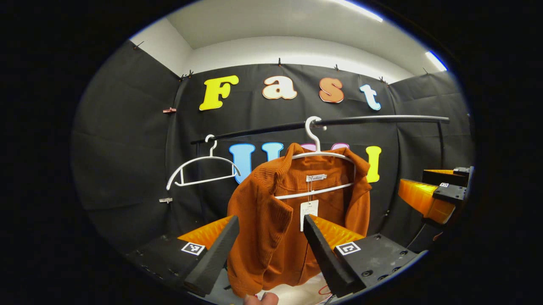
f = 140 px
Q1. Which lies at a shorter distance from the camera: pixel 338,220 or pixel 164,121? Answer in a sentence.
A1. In the comparison between pixel 338,220 and pixel 164,121, the closer to the camera is pixel 338,220.

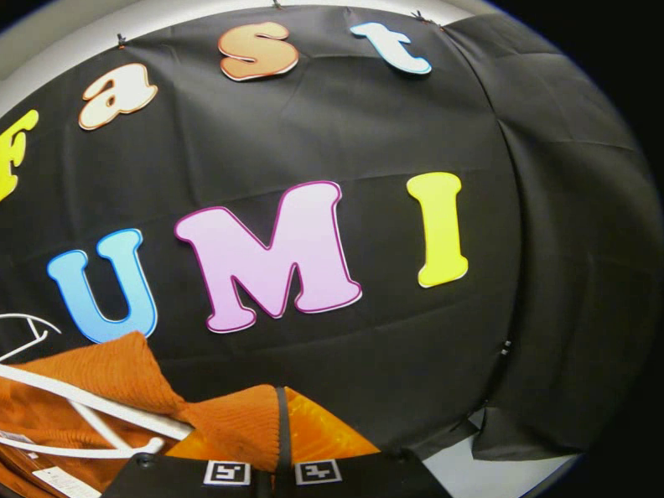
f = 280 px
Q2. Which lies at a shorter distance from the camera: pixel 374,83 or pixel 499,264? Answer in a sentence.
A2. In the comparison between pixel 374,83 and pixel 499,264, the closer to the camera is pixel 374,83.

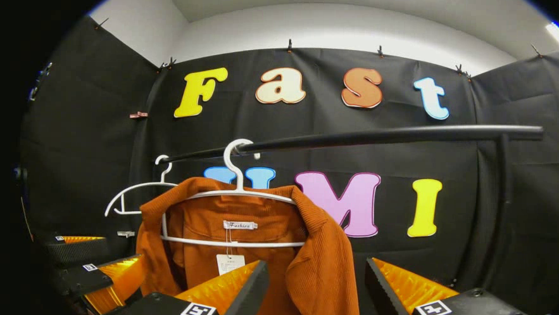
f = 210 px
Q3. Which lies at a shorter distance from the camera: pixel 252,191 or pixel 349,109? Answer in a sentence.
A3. In the comparison between pixel 252,191 and pixel 349,109, the closer to the camera is pixel 252,191.

